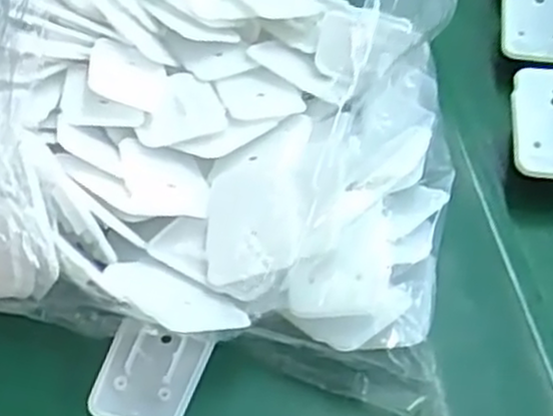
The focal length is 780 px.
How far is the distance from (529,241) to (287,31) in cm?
18.2

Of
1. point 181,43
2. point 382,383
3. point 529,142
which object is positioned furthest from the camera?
point 181,43

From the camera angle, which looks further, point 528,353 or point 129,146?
point 129,146

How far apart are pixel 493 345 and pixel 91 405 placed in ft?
0.59

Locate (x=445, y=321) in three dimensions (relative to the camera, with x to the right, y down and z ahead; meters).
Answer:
(0.077, 0.052, 0.362)

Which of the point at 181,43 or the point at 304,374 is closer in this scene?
the point at 304,374

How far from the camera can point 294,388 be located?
0.34 m

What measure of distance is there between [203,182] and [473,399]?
0.17 meters

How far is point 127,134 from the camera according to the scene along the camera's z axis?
415 millimetres

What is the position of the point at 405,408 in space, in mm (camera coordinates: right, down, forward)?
(52, 80, 317)

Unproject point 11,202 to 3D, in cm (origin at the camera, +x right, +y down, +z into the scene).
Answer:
(-12.0, -0.2, 34.9)

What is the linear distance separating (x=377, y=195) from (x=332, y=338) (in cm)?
6.9

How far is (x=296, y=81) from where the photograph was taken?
442 mm

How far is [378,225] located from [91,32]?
0.21m

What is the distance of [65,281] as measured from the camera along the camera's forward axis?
0.35 meters

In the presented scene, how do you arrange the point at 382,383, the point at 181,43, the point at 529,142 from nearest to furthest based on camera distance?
the point at 382,383, the point at 529,142, the point at 181,43

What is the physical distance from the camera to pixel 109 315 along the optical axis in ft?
1.15

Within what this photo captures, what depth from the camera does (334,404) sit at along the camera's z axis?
333mm

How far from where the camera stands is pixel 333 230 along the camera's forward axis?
13.27 inches

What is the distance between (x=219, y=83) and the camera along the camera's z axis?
1.456 feet

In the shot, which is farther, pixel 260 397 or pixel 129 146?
pixel 129 146

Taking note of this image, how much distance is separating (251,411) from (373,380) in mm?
53

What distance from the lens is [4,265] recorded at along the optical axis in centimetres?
34.6
